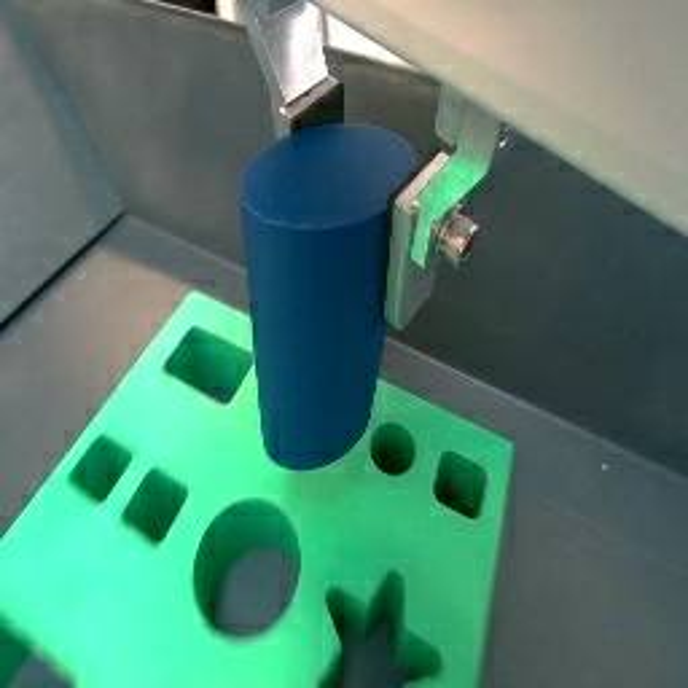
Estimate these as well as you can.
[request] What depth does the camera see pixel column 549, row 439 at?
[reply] 30.5 centimetres
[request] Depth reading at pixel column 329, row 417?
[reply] 15.3 centimetres
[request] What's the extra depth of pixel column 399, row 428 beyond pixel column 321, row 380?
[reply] 11.0 centimetres
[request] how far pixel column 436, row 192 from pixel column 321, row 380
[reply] 6.1 centimetres
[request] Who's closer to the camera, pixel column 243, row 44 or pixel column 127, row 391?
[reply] pixel column 127, row 391
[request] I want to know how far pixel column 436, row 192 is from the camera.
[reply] 10.8 centimetres
